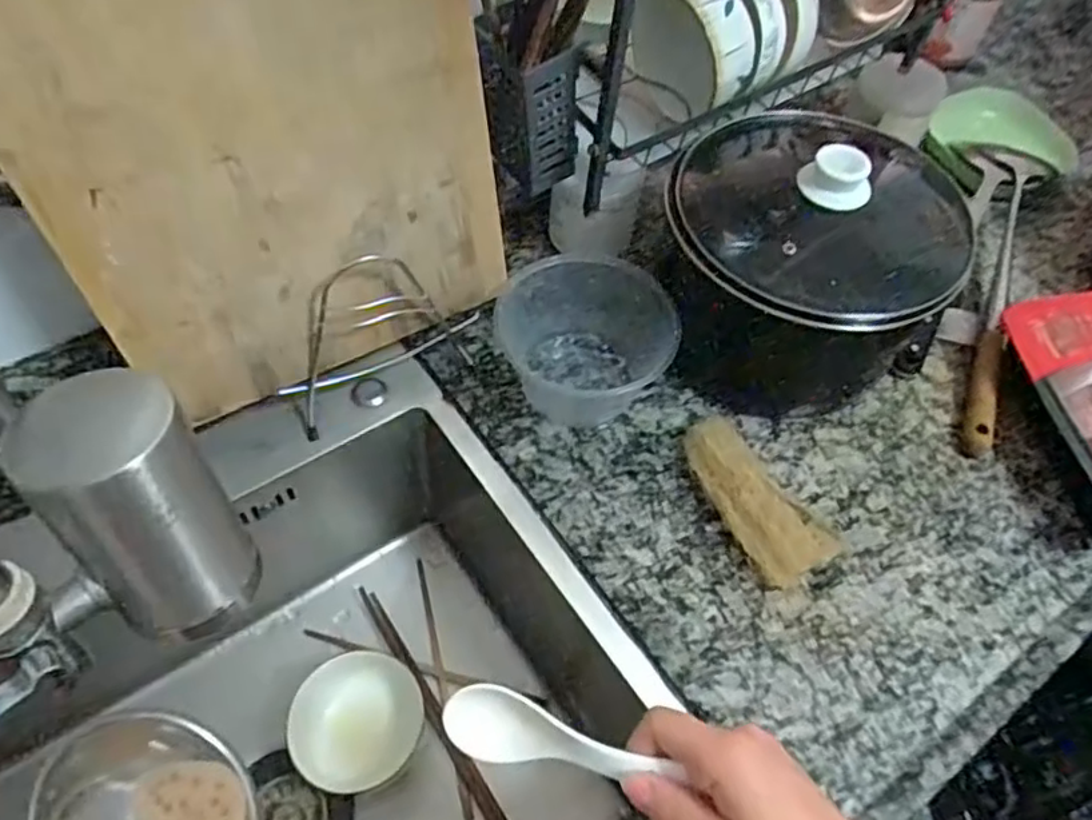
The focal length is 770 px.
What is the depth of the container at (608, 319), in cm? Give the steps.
Opposite edges: (494, 333), (681, 333)
Actual size across the line of sight ≈ 15.8 cm
Size in the image = 681 − 494 = 187 px
Distance from the camera = focal length × actual size / size in the image = 770 × 15.8 / 187 = 65.1 cm
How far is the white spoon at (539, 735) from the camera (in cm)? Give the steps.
Opposite edges: (442, 726), (681, 766)
Actual size across the line of sight ≈ 12.2 cm
Size in the image = √((681 − 442)² + (766 − 726)²) = 242 px
Distance from the camera = focal length × actual size / size in the image = 770 × 12.2 / 242 = 38.8 cm
